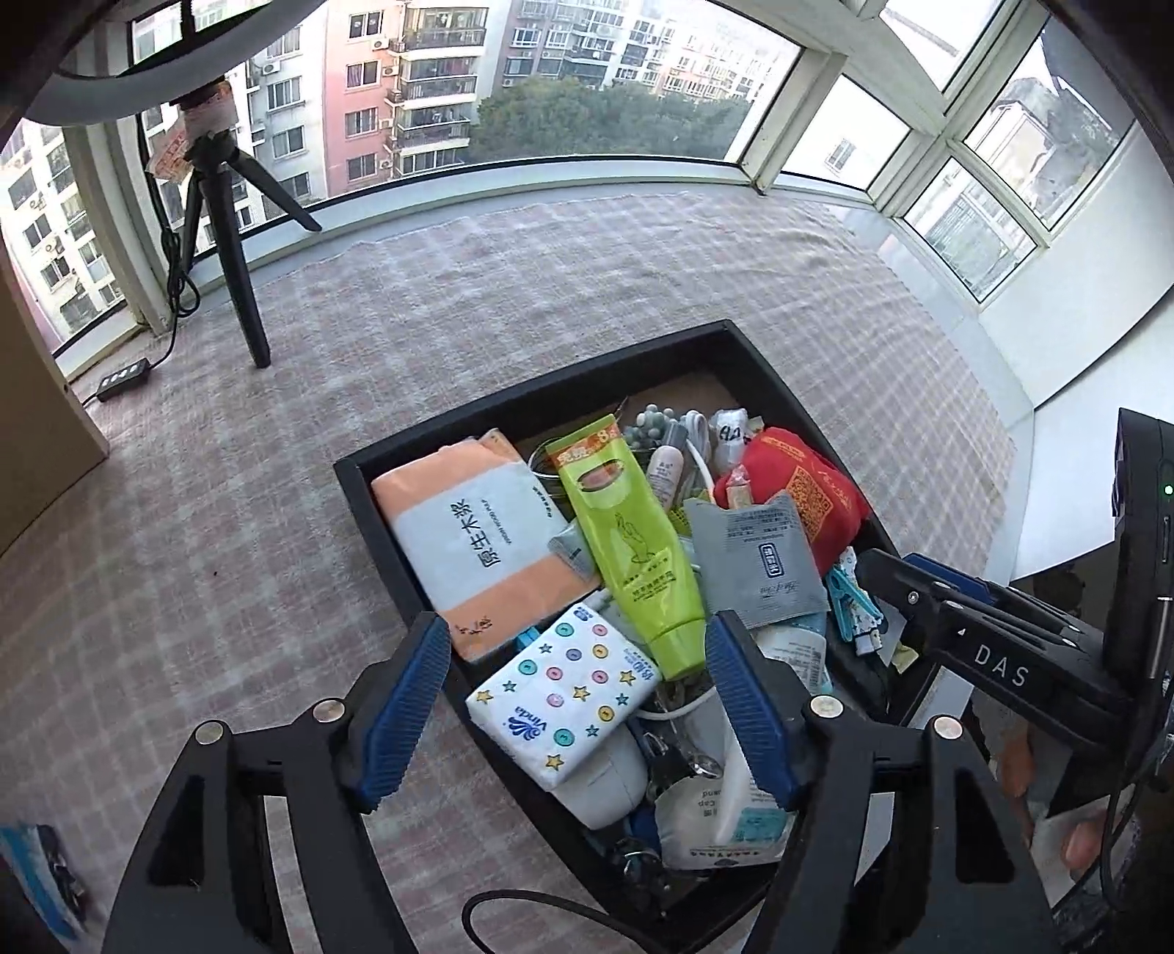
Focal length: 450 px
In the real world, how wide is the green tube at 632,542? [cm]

4.4 cm

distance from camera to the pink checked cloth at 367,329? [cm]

30.8 cm

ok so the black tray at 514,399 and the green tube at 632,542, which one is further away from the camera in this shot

The black tray

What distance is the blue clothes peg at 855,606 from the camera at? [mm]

260 mm

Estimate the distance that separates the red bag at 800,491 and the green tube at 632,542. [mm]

114 mm

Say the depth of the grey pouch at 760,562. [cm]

21.7 cm

